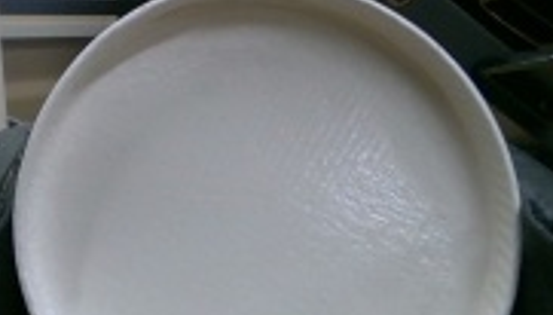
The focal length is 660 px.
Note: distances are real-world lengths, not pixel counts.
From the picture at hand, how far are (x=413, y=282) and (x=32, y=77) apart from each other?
69.77 inches

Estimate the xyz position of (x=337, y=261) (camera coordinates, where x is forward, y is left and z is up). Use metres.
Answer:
(0.086, -0.007, -0.013)

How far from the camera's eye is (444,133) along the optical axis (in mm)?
91

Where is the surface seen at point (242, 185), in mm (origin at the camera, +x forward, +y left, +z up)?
(87, 5, -4)

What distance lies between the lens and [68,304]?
0.08 metres

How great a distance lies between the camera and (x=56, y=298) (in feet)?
0.26

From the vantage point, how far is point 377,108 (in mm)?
91

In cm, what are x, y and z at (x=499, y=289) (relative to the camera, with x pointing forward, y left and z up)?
(8.5, -2.6, -1.6)

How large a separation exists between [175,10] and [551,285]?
0.184 ft

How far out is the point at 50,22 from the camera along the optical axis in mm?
1660

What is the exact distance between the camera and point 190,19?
89mm

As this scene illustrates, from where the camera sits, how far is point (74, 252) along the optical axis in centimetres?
8.3

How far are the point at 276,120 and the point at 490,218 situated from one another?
0.03 metres

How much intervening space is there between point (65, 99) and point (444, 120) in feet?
0.16

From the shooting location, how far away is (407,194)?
8.9cm

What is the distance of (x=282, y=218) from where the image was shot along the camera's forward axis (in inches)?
3.40

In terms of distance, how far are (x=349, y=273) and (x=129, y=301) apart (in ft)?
0.09

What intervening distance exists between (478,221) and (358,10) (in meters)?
0.03
